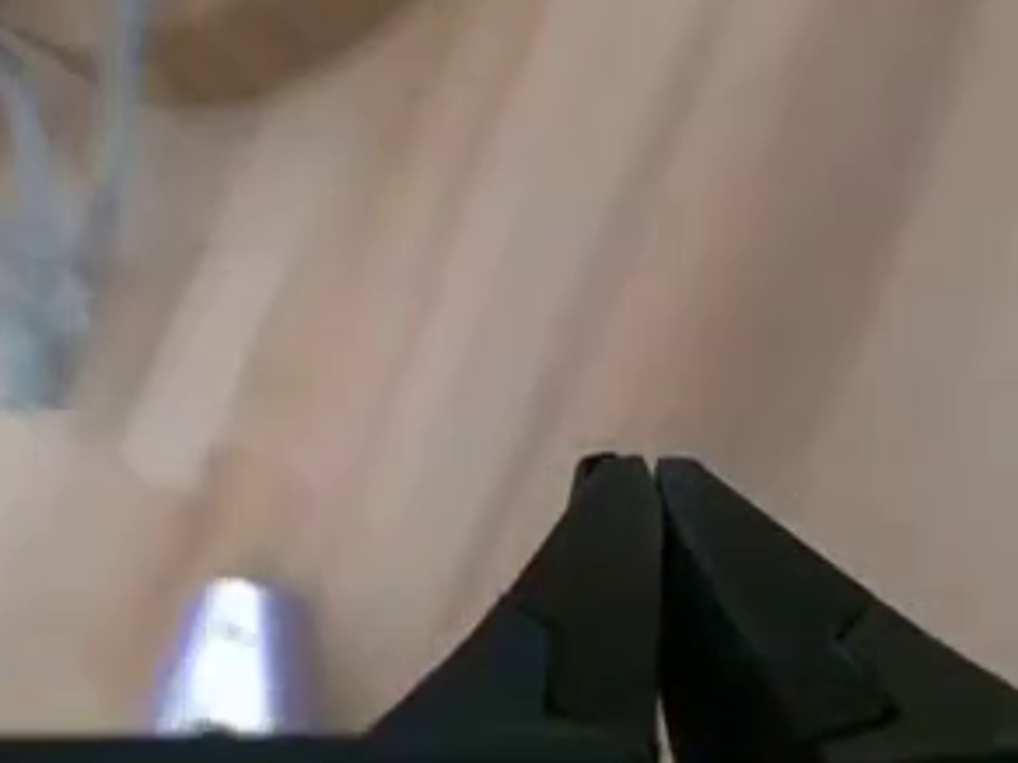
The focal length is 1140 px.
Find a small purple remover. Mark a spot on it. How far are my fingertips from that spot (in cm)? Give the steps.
Where the fingertips would meet: at (660, 520), depth ≈ 11.0 cm
Small purple remover: at (236, 645), depth ≈ 21.7 cm
Ahead = object depth − fingertip depth = 21.7 − 11.0 = 10.7 cm
Right of the fingertips ≈ -7.1 cm
Down from the fingertips ≈ 4.3 cm
Distance = √(ahead² + right² + down²) = √(10.7² + (-7.1)² + 4.3²) = 13.5 cm
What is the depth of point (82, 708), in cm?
23.7
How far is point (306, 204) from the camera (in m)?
0.251
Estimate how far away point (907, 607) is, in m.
0.195
